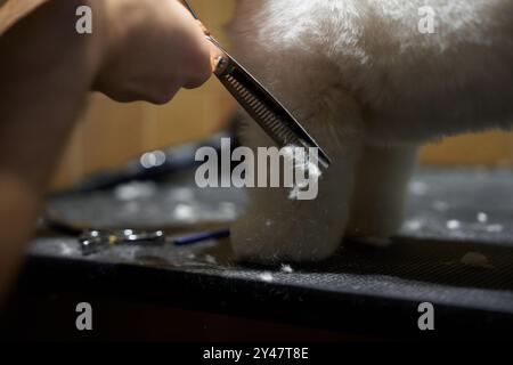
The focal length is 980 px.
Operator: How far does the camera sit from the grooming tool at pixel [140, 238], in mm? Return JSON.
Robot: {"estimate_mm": 1043}
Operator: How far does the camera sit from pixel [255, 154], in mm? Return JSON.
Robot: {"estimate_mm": 910}
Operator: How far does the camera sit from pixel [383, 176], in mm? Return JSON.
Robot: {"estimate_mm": 1053}
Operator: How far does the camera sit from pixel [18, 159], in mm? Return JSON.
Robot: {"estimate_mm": 708}
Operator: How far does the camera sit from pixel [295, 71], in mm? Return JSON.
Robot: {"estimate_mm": 879}
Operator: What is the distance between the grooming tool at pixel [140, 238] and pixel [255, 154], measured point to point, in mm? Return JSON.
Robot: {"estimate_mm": 200}
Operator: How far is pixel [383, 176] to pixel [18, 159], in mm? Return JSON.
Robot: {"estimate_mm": 463}
